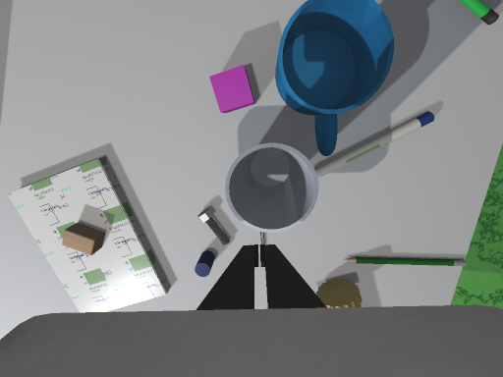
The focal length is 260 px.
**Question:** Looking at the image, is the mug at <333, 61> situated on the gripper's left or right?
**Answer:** right

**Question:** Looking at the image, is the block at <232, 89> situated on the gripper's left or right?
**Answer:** left

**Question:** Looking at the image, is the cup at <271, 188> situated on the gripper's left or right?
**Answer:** right

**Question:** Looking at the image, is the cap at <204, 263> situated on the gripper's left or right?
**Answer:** left

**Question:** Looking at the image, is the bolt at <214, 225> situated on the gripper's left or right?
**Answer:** left

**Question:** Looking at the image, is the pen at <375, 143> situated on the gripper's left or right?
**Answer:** right

